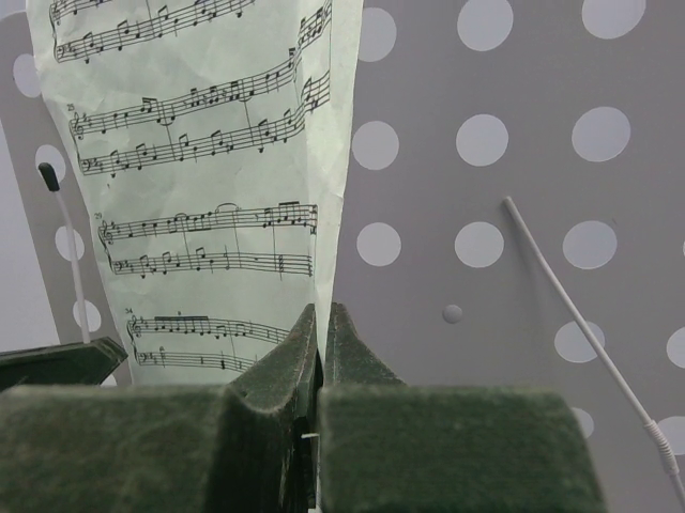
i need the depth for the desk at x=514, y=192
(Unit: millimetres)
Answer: 165 millimetres
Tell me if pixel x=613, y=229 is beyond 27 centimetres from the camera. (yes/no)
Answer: no
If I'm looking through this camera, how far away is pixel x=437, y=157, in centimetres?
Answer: 16.8 centimetres
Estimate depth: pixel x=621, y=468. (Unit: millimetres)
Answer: 184 millimetres
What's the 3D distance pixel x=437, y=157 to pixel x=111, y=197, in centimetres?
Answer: 14.9 centimetres
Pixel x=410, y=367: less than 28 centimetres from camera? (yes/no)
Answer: yes
